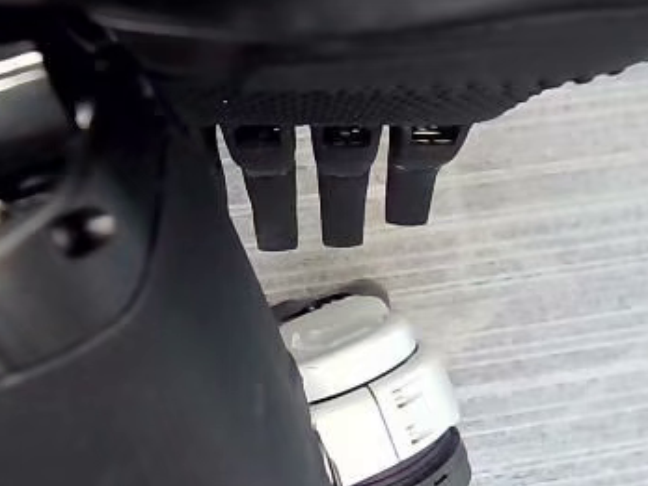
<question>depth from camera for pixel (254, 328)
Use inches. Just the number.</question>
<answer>3.3</answer>
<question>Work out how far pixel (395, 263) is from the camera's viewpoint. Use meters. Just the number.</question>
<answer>0.549</answer>
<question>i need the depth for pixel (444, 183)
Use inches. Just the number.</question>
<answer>21.6</answer>
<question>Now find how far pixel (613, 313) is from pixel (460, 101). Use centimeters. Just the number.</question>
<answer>55.0</answer>
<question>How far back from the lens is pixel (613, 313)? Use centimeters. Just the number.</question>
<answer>56.0</answer>
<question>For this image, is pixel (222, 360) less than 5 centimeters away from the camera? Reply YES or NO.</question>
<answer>NO</answer>
